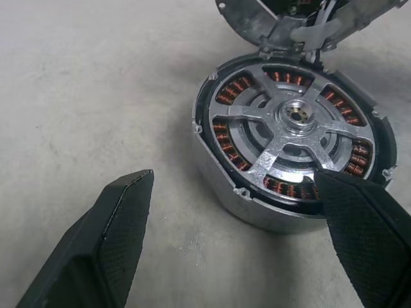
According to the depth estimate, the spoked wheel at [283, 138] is 11.3 cm from the camera.
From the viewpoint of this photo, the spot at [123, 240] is 7.0 cm away.
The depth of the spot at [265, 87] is 12.9 cm.
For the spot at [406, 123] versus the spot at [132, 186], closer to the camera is the spot at [132, 186].
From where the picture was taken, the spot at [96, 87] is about 15.7 cm away.
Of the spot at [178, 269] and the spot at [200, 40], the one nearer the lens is the spot at [178, 269].
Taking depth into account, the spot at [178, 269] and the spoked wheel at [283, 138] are 7.2 cm apart.
